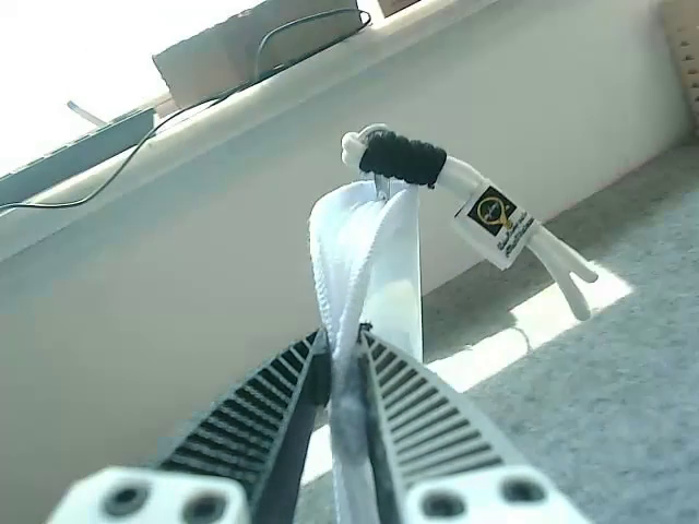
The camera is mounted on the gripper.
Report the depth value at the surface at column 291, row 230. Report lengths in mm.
487 mm
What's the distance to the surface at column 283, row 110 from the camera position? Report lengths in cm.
44.1 cm
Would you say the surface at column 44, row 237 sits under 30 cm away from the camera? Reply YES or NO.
NO
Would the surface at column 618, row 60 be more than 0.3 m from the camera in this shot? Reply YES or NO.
YES
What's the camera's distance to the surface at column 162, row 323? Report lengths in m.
0.480 m
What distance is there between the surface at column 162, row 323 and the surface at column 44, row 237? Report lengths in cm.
12.7 cm
